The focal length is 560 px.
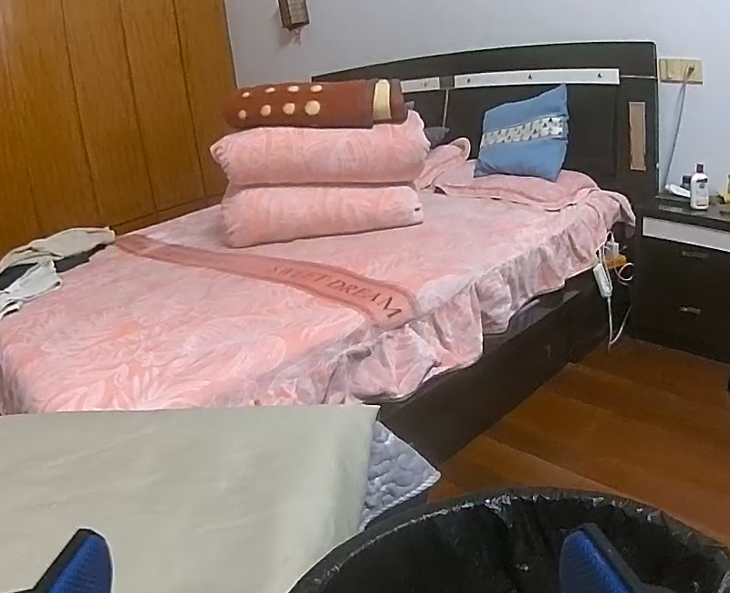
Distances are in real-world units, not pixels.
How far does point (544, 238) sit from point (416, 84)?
4.582 ft

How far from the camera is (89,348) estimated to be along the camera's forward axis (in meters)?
1.03

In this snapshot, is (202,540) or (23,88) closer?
(202,540)

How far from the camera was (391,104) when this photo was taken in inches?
61.01

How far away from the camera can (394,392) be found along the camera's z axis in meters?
1.11

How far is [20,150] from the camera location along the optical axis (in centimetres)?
280.0

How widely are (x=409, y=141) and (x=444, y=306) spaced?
569 millimetres

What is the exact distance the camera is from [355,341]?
1070mm

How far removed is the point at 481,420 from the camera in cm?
137.8

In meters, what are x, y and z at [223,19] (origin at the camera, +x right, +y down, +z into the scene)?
(-0.969, -2.008, 3.576)

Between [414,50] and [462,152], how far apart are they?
0.66 m

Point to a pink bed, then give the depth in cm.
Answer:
[263, 316], 110.2 cm

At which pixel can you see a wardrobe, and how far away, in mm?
[44,97], 2837 mm

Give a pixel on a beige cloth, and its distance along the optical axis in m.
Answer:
(153, 507), 0.494 m

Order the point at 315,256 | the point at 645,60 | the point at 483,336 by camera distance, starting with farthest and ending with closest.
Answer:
1. the point at 645,60
2. the point at 315,256
3. the point at 483,336

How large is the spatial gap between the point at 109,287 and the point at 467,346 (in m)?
0.97

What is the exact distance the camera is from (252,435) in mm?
606

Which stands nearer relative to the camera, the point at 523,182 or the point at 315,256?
the point at 315,256

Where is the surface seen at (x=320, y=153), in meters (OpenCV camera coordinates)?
(-0.121, -0.406, 1.554)

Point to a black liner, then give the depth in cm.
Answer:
(454, 553), 42.2 cm

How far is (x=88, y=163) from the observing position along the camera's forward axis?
312.0cm
